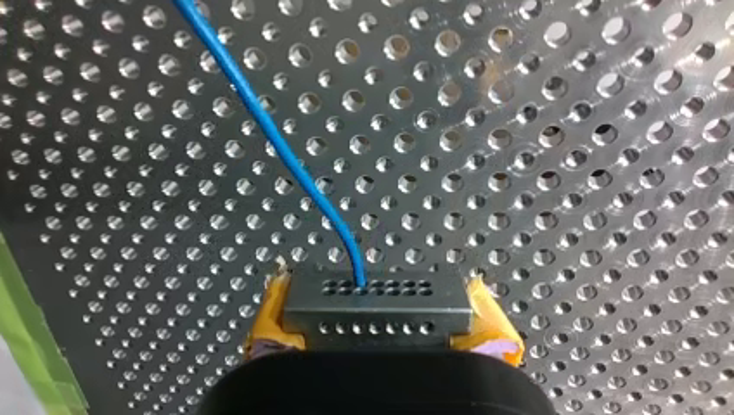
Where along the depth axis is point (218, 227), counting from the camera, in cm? Maybe 27.1 centimetres.
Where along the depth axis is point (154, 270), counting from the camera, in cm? Maybe 29.7 centimetres.
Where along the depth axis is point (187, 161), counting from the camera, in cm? Maybe 25.2 centimetres.
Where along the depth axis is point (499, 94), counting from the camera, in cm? Maybe 20.9 centimetres.
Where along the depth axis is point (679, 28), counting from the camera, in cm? Maybe 18.5 centimetres.
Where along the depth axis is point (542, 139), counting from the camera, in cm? Maybe 21.6 centimetres.
